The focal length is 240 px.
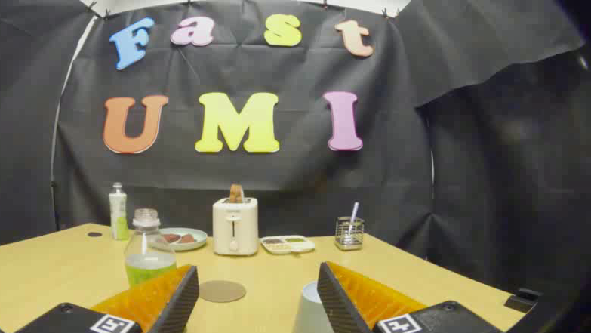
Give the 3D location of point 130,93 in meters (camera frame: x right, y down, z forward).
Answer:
(-0.721, -0.385, 0.857)

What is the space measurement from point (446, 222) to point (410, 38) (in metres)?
1.04

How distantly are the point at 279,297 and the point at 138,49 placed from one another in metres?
1.29

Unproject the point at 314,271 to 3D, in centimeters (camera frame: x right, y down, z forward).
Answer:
(5.2, 28.0, 52.0)

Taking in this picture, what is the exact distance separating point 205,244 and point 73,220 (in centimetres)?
70.8

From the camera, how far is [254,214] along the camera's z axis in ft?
2.17

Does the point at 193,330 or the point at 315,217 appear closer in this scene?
the point at 193,330

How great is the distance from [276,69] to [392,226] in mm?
935

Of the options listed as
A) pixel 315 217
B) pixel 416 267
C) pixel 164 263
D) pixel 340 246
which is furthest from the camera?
pixel 315 217

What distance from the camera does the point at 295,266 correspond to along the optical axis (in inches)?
21.97

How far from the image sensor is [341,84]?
1035 mm

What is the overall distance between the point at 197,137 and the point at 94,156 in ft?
1.62

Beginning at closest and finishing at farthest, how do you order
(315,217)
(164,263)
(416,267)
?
(164,263) → (416,267) → (315,217)

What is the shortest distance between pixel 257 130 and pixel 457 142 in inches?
32.92

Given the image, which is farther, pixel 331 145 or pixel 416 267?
pixel 331 145

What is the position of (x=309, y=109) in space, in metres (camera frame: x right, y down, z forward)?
(0.064, -0.270, 0.995)

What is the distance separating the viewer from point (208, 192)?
887mm

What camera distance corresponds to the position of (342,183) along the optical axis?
0.99 metres

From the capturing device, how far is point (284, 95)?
0.99 m

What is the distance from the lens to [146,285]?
96mm

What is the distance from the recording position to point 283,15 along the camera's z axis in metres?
1.03

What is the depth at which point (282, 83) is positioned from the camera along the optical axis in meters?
0.99

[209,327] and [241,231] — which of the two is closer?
[209,327]
